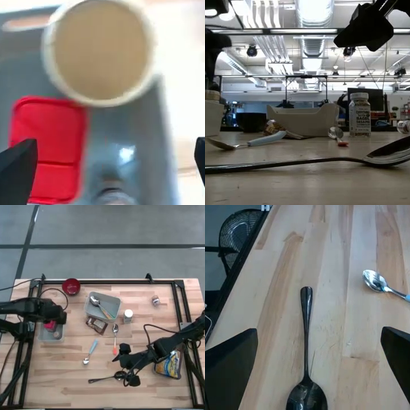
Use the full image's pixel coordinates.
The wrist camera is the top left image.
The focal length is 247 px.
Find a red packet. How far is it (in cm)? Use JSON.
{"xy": [45, 149], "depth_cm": 15.1}
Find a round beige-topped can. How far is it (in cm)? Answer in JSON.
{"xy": [99, 48], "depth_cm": 12.3}
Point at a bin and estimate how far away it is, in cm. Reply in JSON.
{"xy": [168, 155], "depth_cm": 17.1}
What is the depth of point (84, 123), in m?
0.154
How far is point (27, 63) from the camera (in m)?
0.230
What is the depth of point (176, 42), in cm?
24.1
